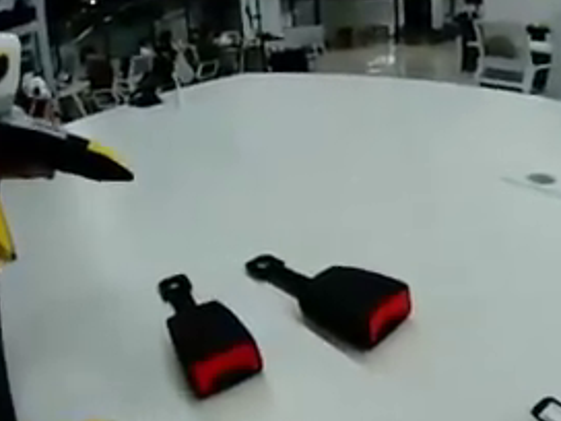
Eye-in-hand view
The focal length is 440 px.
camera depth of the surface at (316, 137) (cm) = 76.1
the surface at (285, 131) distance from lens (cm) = 83.0
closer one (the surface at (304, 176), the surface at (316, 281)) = surface at (316, 281)
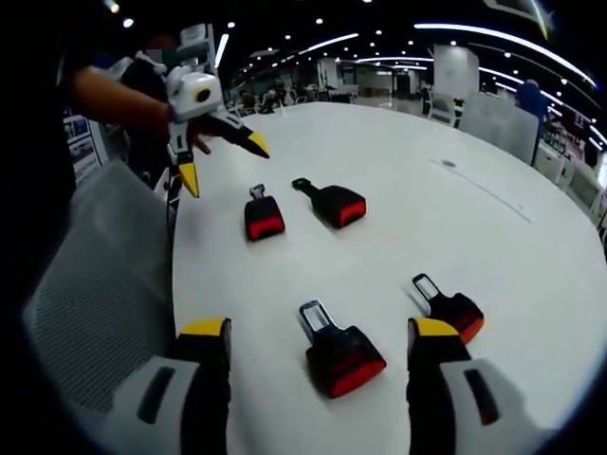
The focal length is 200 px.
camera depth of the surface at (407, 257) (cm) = 21.0
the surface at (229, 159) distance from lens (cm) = 53.6
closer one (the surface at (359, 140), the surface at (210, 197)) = surface at (210, 197)
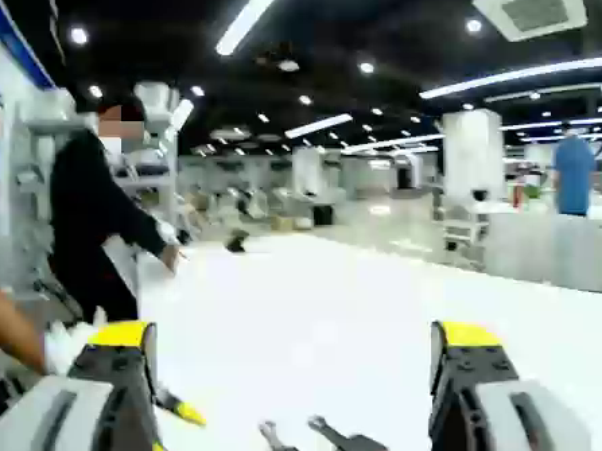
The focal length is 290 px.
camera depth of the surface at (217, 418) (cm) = 16.0
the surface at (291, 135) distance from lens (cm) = 236.8
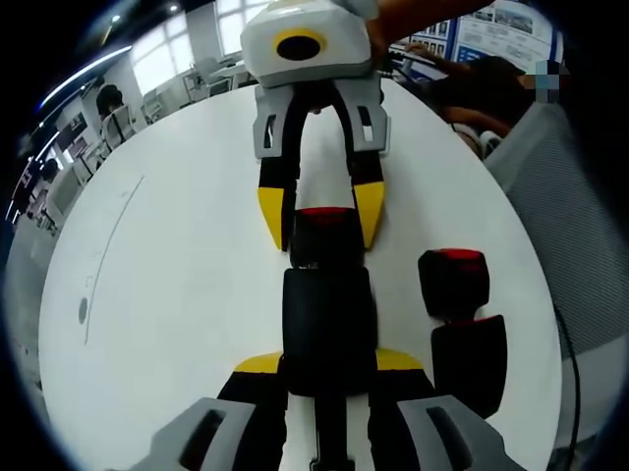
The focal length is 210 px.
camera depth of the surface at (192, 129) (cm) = 32.3
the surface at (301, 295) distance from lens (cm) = 10.8
